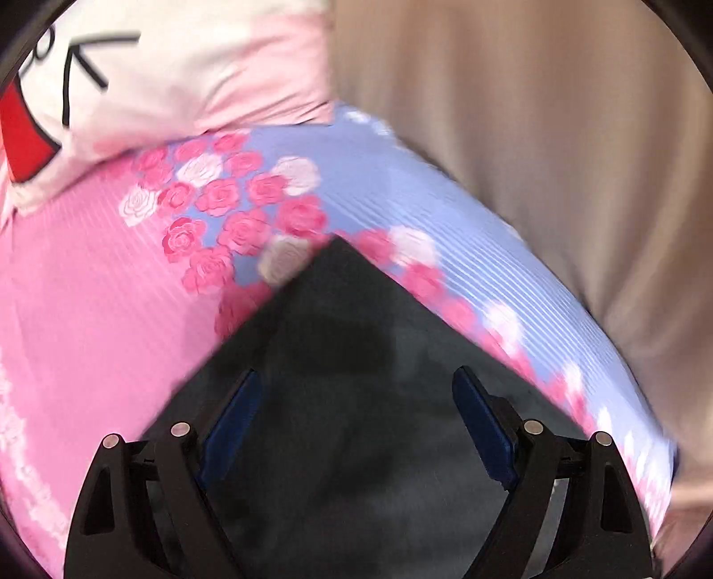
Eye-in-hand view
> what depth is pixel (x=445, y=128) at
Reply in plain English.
Pixel (x=445, y=128) sits 19.7 cm from the camera.
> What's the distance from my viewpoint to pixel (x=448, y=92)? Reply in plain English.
Seen from the camera, pixel (x=448, y=92) lies at a depth of 16.4 cm.
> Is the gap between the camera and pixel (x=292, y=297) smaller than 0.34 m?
yes
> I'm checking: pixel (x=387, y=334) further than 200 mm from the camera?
no
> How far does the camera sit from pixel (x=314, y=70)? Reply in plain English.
Pixel (x=314, y=70) is at a depth of 18.5 cm.
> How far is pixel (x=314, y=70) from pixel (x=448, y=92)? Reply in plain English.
distance from pixel (x=314, y=70) to pixel (x=448, y=92) is roughly 12.2 cm
